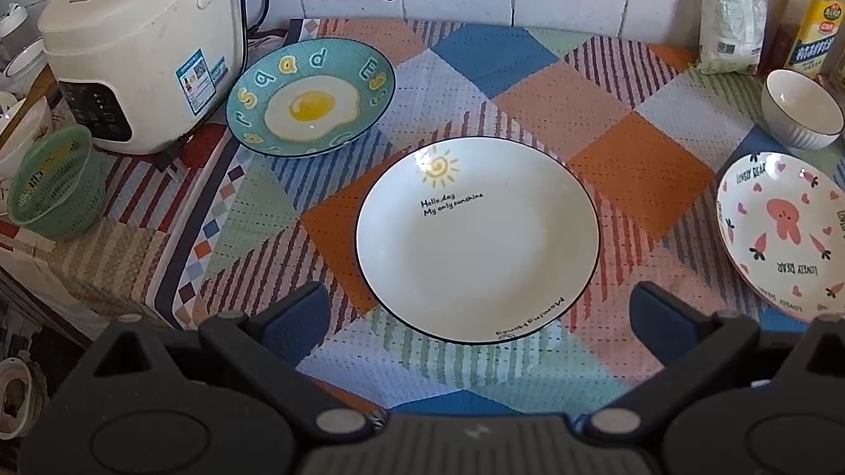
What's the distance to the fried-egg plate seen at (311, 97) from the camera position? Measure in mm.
516 millimeters.
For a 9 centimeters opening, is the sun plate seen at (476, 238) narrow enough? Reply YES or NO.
NO.
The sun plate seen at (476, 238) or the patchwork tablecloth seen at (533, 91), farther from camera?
The patchwork tablecloth.
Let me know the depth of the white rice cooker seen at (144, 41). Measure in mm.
362 millimeters.
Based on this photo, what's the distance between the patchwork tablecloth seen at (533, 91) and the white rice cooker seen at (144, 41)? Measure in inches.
16.9 inches.
